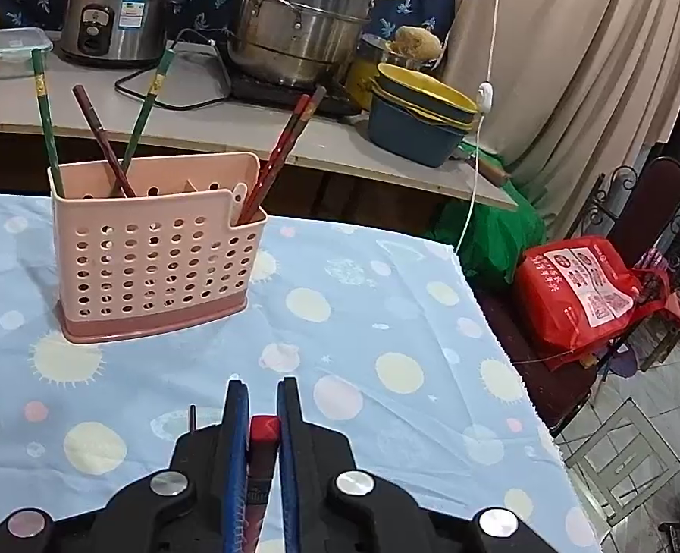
What's the distance from my viewpoint to the pink perforated utensil holder at 155,249 in cm? Return JSON.
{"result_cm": 34.9}
Is the red bag at 586,295 more remote from the camera than the red chopstick at 257,507? Return JSON.
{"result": true}
So how far away from us is the rice cooker at 117,7 in this picture in cm? Return JSON.
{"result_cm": 72.7}
What's nearer the camera in this picture, the surface at 381,141 or the surface at 308,309? Return JSON.
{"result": "surface at 308,309"}
Is the surface at 502,121 farther from the camera than the surface at 302,205, or is it the other way around? Return JSON.
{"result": "surface at 502,121"}
Can you tell how far the surface at 449,83 is from the camera in cm? Return JSON.
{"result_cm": 117.7}
Say how far the rice cooker at 117,7 is from the surface at 302,205. (Unit: cm) Return JSON.
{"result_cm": 56.4}
